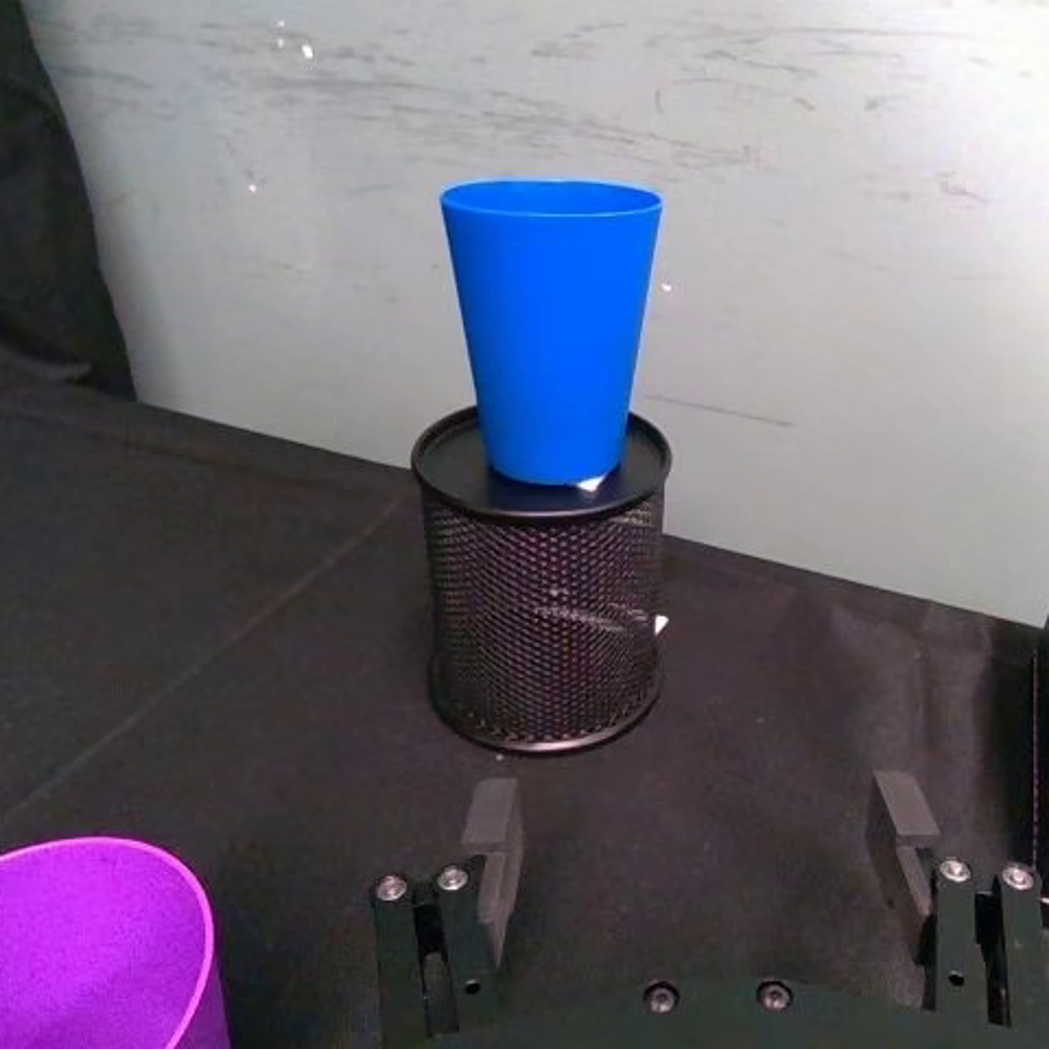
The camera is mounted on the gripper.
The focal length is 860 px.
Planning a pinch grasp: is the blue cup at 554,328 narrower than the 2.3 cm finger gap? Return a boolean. false
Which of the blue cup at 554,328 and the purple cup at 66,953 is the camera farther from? The blue cup sits farther back.
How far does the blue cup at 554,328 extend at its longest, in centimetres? It's about 9.7 cm long.
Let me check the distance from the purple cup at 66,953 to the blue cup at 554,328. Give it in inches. 7.0 in
